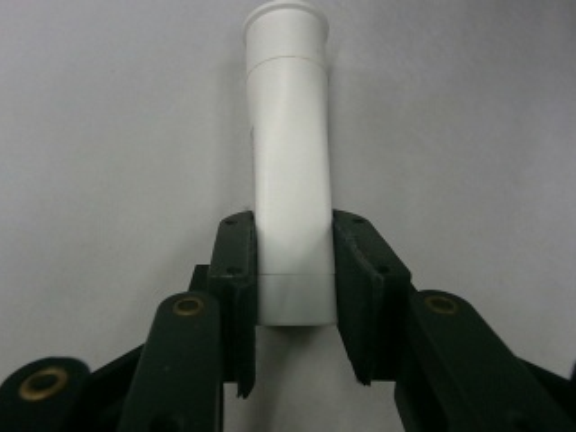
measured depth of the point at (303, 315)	78 millimetres
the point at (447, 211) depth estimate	126 millimetres
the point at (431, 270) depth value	120 millimetres
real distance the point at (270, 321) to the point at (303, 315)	6 millimetres
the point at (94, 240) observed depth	114 millimetres
